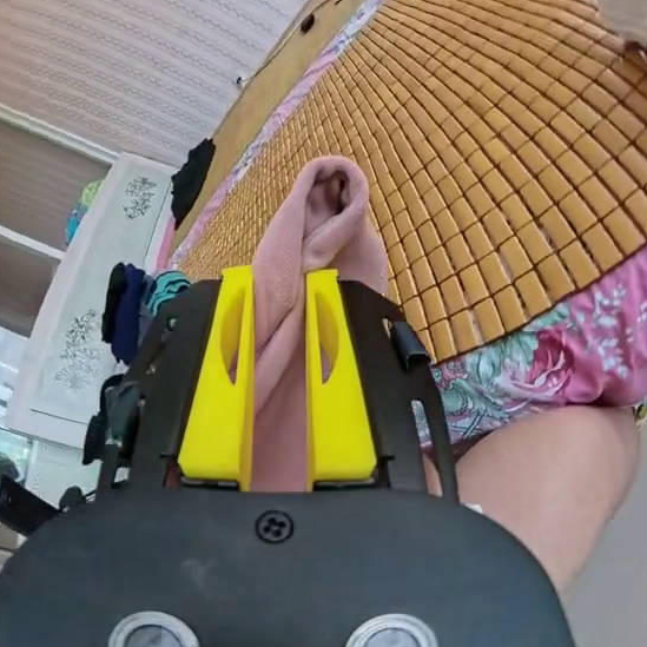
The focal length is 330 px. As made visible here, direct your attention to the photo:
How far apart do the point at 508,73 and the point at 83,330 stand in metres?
2.081

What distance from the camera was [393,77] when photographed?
58.2 cm

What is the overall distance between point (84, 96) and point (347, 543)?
302.9 cm

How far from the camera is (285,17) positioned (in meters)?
1.522

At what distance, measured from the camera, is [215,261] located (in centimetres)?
112.6

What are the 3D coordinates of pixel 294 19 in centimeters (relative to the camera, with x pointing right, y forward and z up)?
(-12.0, 150.5, 189.0)

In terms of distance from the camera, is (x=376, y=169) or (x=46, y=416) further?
(x=46, y=416)

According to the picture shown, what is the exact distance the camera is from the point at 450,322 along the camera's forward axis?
1.285 feet

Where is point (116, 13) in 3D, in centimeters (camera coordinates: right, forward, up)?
(-134.9, 126.8, 205.1)

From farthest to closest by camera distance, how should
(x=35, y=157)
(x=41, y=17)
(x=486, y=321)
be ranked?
1. (x=35, y=157)
2. (x=41, y=17)
3. (x=486, y=321)

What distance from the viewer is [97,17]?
1.243 metres

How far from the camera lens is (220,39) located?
5.232 ft

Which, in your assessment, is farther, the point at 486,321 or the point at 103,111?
the point at 103,111

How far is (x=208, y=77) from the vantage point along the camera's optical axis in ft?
5.916

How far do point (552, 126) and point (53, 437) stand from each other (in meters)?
2.103

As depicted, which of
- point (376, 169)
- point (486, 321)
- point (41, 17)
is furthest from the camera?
point (41, 17)

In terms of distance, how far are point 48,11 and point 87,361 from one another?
250.2 cm

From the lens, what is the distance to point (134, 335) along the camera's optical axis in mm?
1146

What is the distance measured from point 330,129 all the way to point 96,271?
1.743 m

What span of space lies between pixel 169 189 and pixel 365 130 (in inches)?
85.01

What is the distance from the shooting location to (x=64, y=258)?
1.619m

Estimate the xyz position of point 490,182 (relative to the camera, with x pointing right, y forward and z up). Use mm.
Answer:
(222, 376, 172)

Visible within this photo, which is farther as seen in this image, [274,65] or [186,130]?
[186,130]
